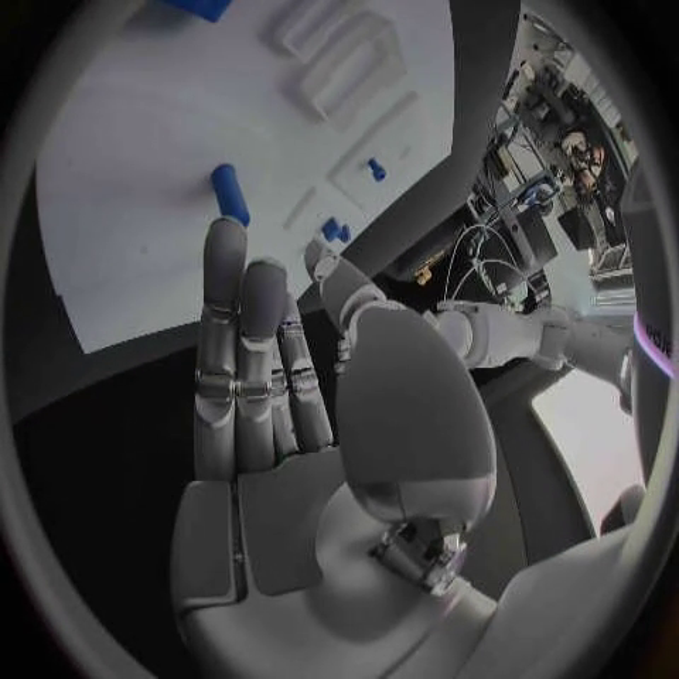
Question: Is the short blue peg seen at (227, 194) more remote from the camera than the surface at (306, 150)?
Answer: No.

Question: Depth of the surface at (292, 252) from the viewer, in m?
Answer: 0.25m.

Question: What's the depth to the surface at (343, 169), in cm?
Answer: 16cm.

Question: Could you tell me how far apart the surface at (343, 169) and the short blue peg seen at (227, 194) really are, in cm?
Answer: 12cm.

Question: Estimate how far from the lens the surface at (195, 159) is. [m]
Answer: 0.08m.

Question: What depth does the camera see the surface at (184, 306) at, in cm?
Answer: 19cm.

